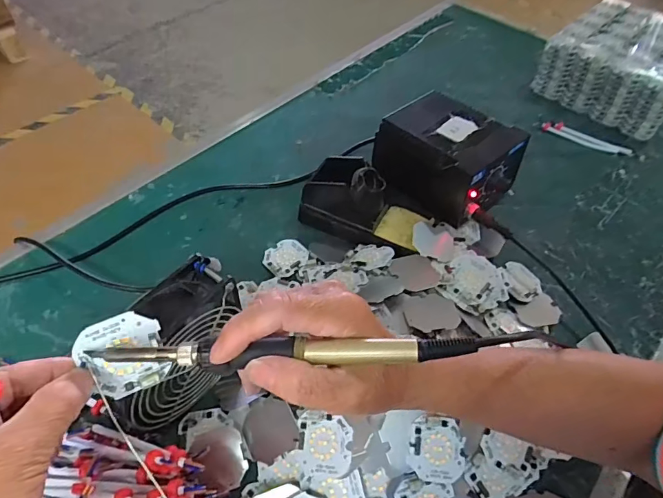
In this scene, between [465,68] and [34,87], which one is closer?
[465,68]

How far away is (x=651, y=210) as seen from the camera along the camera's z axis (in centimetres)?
56.5

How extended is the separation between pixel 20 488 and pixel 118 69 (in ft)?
7.110

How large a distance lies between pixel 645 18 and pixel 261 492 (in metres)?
0.854

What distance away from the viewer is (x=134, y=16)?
2.337 metres

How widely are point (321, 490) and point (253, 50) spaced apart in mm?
2212

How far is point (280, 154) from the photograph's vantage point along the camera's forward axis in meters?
0.608

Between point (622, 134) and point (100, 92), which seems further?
point (100, 92)

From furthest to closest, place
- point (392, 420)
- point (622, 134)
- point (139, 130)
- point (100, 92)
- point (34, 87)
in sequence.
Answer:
point (34, 87) > point (100, 92) > point (139, 130) > point (622, 134) > point (392, 420)

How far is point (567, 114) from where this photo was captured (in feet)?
2.260

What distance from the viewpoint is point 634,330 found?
46.3 cm

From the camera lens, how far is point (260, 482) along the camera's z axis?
36.5cm

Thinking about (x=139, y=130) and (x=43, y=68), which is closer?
(x=139, y=130)

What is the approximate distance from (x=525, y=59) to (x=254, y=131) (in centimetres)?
49.5

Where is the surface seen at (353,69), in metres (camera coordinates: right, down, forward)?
(0.036, -0.295, 0.742)

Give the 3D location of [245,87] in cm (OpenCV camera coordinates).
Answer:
(-35.9, -67.7, 189.4)

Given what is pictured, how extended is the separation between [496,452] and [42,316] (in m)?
0.441

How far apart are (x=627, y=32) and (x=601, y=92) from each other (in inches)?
4.65

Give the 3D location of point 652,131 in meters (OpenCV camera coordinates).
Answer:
(0.462, -0.169, 0.652)

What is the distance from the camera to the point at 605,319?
1.537 ft

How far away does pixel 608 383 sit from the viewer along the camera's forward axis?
11.40 inches

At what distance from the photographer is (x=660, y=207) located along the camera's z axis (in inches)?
22.36

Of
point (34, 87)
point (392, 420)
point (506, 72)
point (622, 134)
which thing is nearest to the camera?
point (392, 420)
